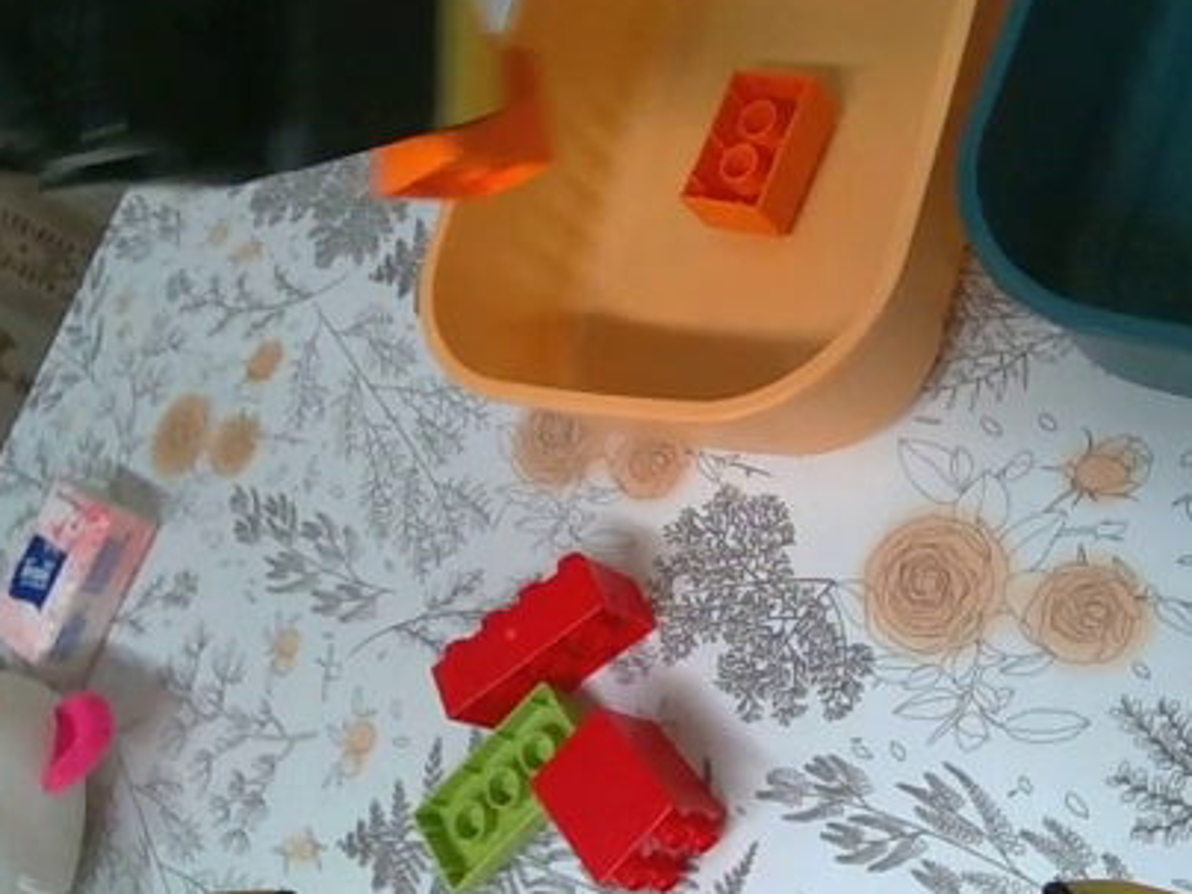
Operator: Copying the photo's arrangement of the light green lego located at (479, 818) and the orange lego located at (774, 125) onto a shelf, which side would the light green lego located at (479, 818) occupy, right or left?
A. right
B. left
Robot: B
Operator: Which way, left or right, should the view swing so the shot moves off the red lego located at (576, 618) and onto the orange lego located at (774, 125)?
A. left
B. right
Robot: B
